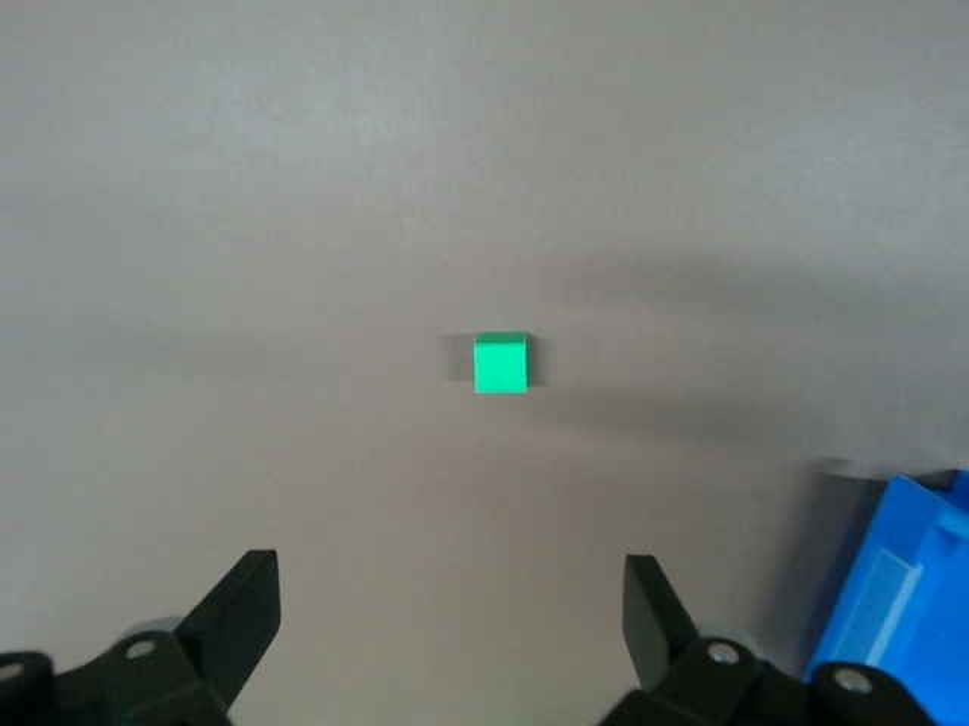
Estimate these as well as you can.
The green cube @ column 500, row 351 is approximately 3.4 cm in width.
